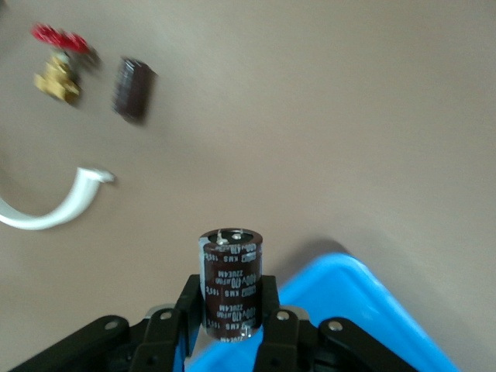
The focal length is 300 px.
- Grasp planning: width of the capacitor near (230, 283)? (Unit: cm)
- Around 2.7 cm across.
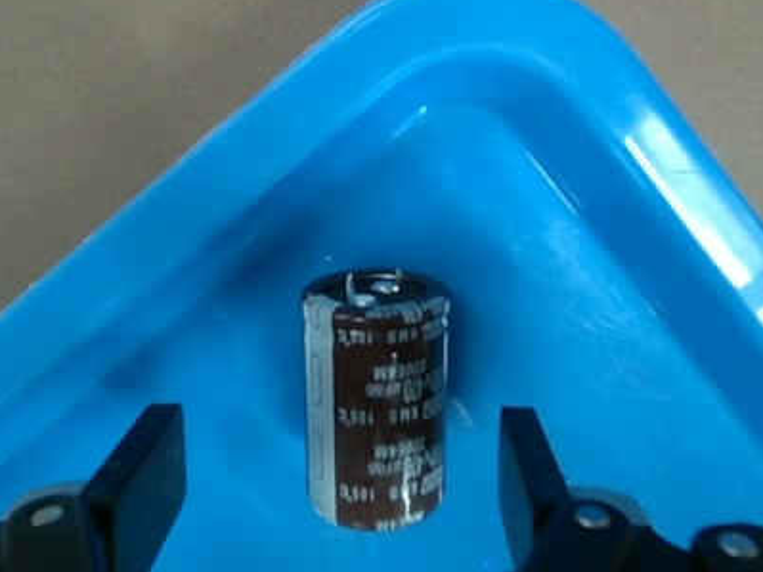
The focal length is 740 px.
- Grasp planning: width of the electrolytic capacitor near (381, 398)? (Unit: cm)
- Around 2.7 cm across.
